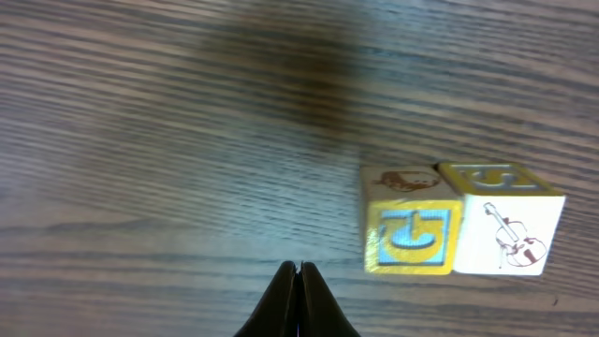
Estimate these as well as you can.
Along where the gripper points, the separation between its tips and the cream picture block at (512, 202) is 0.9 centimeters.
In its own frame, the gripper should go toward the yellow-faced block at (410, 202) by 3.6 centimeters to the right and 2.1 centimeters up.
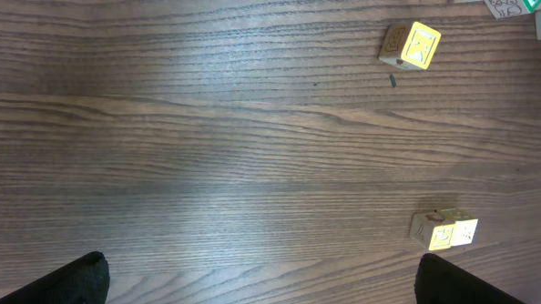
Along where the gripper points, the separation between its tips and the yellow-faced block at (412, 40) is 18.3 centimeters.
In its own frame, the gripper should go toward the yellow-faced block at (412, 40) by 12.3 centimeters to the right and 5.8 centimeters up.
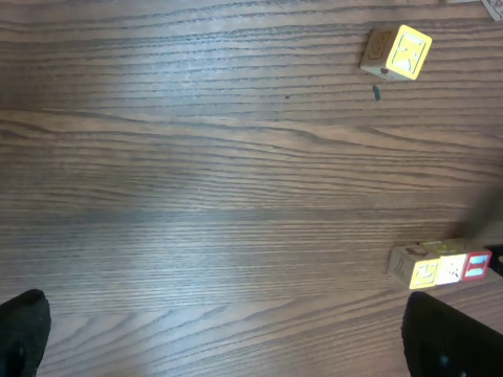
Along where the gripper points, the separation between its tips and the red-faced block at (477, 263) is 19.2 centimeters.
In its own frame, the gripper should go toward the yellow-faced block at (398, 46) by 12.3 centimeters to the right and 5.8 centimeters up.
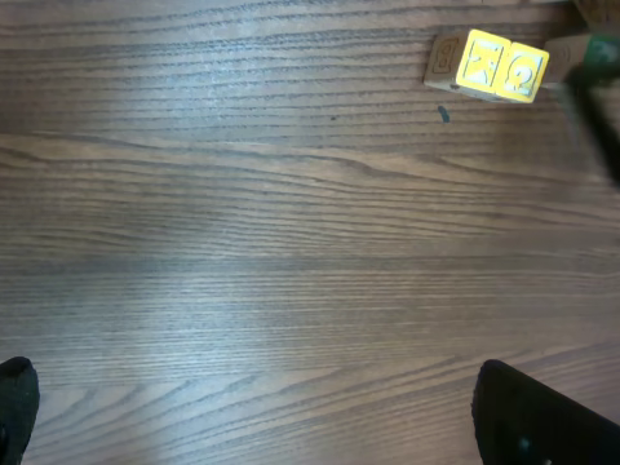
Along where the gripper points, the separation between its tips and the yellow-faced block at (522, 69) is 19.3 centimeters.
In its own frame, the gripper should go toward the yellow-faced block at (522, 69) by 16.1 centimeters to the right and 5.2 centimeters up.
